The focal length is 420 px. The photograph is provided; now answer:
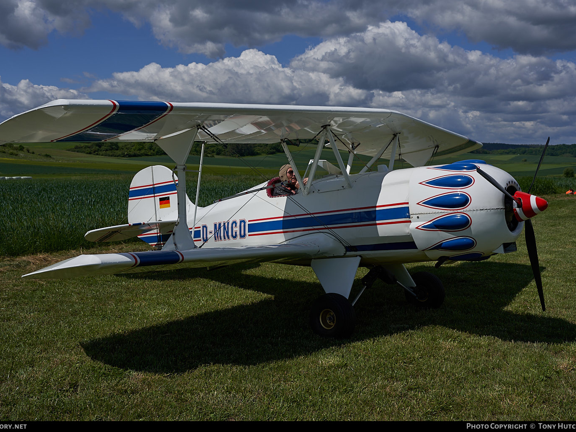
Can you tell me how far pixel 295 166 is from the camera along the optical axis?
5786mm

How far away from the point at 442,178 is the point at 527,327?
2190 millimetres

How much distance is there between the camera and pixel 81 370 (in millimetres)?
3890

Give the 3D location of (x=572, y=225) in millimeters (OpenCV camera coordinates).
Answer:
(9467, 306, 13988)

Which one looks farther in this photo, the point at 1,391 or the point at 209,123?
the point at 209,123

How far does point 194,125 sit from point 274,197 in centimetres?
175

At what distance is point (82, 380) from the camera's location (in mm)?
3713

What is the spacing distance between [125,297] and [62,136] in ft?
10.2

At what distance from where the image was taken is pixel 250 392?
355 centimetres

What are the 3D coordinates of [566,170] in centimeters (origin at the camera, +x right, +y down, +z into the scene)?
(2673, -441, 4032)

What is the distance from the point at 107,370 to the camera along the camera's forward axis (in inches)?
154

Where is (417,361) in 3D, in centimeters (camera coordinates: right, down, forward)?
(128, 144, 414)

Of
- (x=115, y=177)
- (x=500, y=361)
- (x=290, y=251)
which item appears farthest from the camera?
(x=115, y=177)

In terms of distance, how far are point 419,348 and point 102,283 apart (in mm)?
5455

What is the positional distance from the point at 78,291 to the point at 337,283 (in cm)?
435

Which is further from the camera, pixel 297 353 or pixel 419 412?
pixel 297 353

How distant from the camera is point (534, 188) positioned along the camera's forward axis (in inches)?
884

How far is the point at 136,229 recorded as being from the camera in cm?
713

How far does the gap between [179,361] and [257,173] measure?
3200 millimetres

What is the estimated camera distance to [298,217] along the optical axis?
230 inches

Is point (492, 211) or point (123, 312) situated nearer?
point (492, 211)

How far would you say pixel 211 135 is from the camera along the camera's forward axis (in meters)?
5.17

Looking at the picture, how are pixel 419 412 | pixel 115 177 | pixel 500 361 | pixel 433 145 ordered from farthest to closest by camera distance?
1. pixel 115 177
2. pixel 433 145
3. pixel 500 361
4. pixel 419 412
